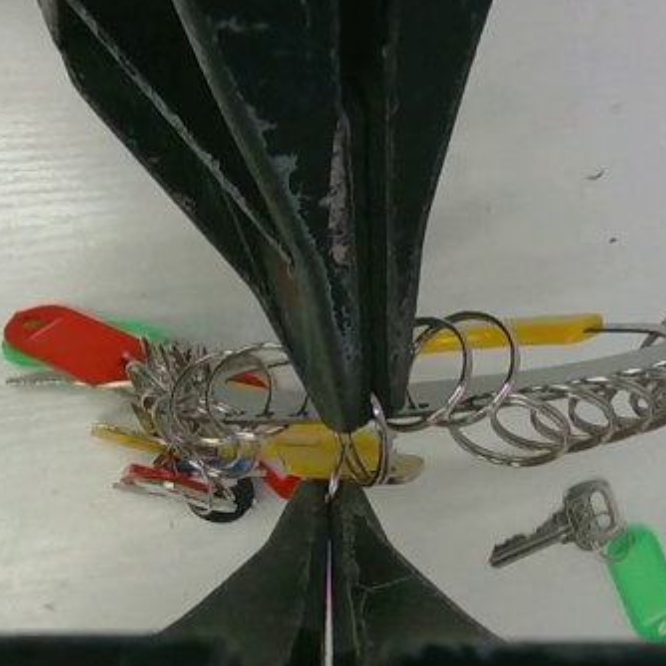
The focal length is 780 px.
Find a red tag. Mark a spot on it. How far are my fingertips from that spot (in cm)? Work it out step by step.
Where the fingertips would meet: pixel (331, 495), depth ≈ 14.9 cm
Red tag: pixel (58, 335), depth ≈ 22.9 cm
Ahead = object depth − fingertip depth = 22.9 − 14.9 = 8.0 cm
Right of the fingertips ≈ -8.1 cm
Down from the fingertips ≈ -3.8 cm
Distance = √(ahead² + right² + down²) = √(8.0² + (-8.1)² + (-3.8)²) = 12.0 cm
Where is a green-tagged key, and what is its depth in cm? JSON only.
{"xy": [649, 593], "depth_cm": 28.7}
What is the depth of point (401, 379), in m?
0.13
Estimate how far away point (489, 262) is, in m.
0.27
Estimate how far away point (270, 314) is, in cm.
13.3
